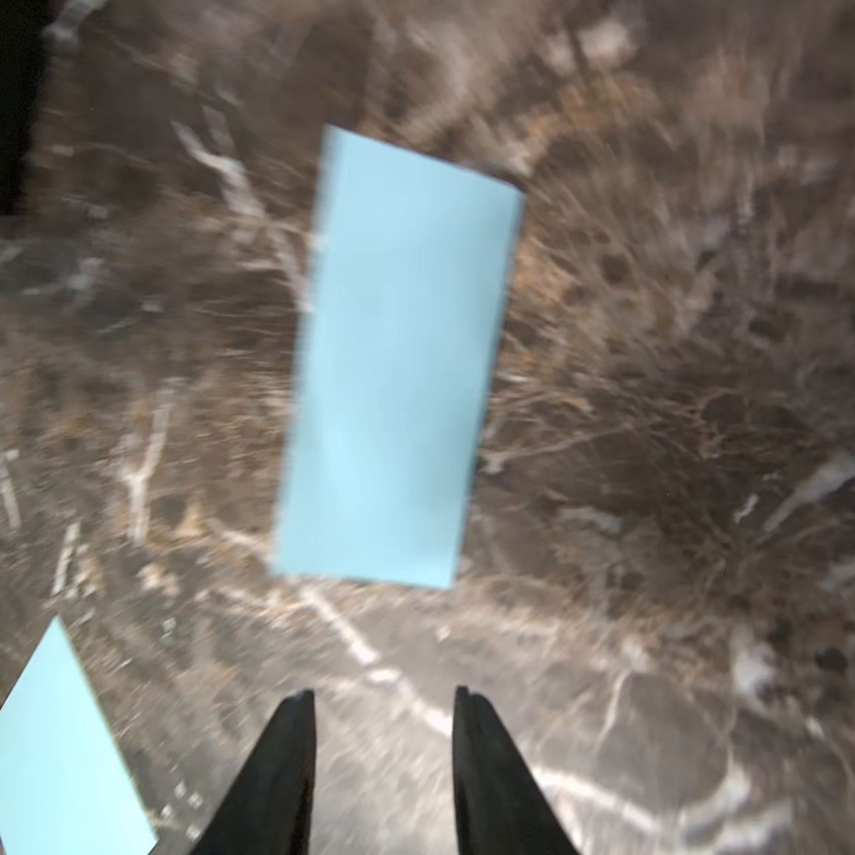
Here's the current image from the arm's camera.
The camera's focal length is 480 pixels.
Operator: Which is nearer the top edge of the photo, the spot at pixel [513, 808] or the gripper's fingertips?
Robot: the gripper's fingertips
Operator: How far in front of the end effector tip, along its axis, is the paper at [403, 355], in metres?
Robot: 0.089 metres
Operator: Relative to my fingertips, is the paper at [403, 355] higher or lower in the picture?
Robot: higher
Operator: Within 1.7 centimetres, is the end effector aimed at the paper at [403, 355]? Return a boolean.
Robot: false
